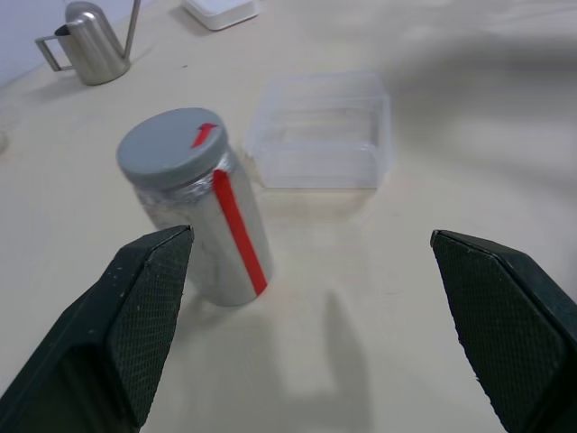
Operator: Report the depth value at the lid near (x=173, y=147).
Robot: 15.1 cm
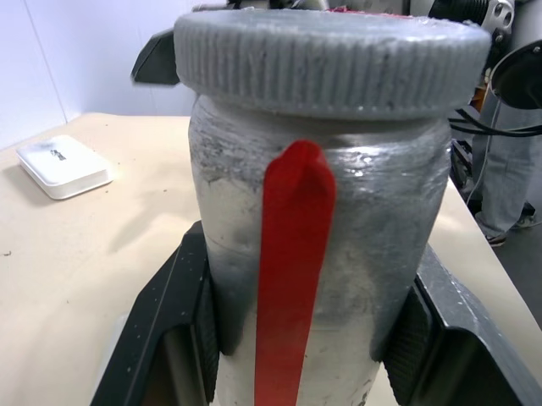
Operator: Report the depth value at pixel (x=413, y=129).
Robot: 5.4 cm
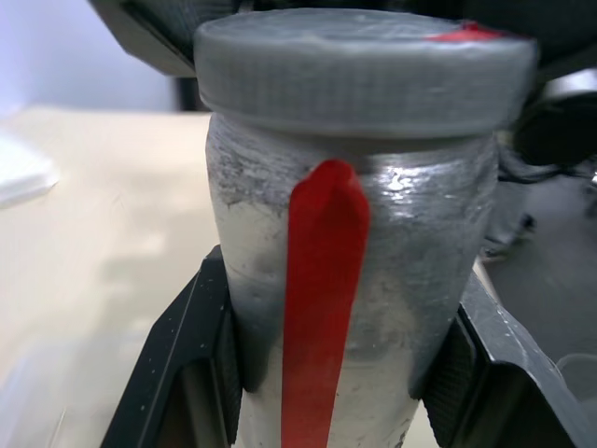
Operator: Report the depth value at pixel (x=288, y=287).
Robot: 5.5 cm
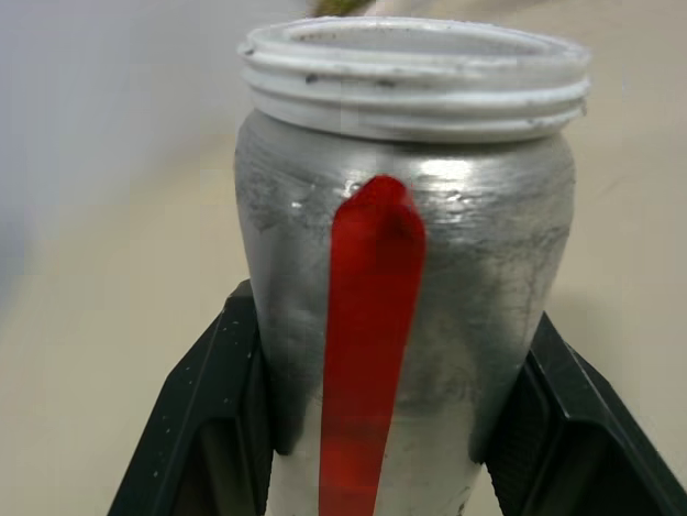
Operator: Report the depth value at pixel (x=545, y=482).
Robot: 6.3 cm
